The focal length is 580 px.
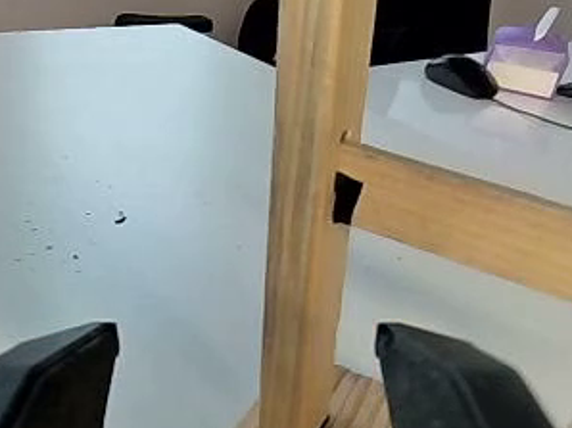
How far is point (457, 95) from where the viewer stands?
0.703 m

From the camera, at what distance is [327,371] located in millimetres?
206

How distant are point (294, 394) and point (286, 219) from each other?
6.2 centimetres

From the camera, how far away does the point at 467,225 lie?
0.516 feet

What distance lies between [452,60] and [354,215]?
62.2 centimetres

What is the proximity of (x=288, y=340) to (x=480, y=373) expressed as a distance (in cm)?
11.8

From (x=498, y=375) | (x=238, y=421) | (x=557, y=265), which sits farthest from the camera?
(x=238, y=421)

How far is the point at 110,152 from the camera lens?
0.442 meters

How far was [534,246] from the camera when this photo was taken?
150 millimetres

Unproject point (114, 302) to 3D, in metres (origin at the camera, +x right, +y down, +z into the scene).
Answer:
(-0.089, 0.045, 0.295)

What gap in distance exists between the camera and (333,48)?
154mm

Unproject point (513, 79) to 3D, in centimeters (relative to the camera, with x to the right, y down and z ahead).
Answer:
(27.6, -15.9, 75.1)

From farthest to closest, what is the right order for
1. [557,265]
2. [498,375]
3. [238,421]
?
[238,421] > [557,265] > [498,375]

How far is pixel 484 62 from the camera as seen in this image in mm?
765

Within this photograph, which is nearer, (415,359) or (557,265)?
(415,359)

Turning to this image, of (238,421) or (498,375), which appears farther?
(238,421)

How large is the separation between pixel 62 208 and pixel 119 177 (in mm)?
56

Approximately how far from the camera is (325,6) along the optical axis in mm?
150

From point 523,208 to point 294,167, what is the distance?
6.1cm

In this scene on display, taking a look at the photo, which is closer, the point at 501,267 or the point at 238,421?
the point at 501,267

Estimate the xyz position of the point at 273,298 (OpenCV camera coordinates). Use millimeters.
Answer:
(-4, 27, 184)

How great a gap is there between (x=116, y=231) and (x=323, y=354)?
196mm

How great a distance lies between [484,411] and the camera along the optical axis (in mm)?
65
